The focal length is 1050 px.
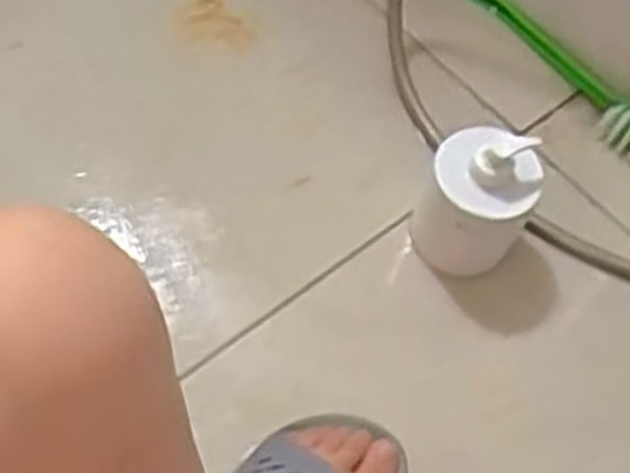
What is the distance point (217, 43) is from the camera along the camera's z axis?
1.047 meters

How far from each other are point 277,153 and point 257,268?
0.386 feet

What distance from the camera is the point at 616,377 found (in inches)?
35.91

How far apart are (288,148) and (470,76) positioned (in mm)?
194

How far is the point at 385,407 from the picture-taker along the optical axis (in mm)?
887

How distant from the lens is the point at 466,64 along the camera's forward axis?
1041mm

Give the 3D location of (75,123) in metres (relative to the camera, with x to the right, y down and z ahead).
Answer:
(-0.222, -0.104, 0.951)

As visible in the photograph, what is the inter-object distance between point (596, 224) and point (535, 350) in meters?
0.139

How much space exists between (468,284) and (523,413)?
0.113 m

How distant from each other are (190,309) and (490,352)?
24.8cm

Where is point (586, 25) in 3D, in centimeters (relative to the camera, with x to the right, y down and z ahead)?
(24.4, -19.4, 100.3)

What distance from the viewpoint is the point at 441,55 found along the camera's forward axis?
1.046m

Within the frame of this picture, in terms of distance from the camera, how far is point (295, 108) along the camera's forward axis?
1.011 metres

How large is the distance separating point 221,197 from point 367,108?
178 millimetres

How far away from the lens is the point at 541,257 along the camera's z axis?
96.4 centimetres

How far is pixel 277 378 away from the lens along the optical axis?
34.79 inches

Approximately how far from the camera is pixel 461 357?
0.908m

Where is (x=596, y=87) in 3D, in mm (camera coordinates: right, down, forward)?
(255, -140, 1022)
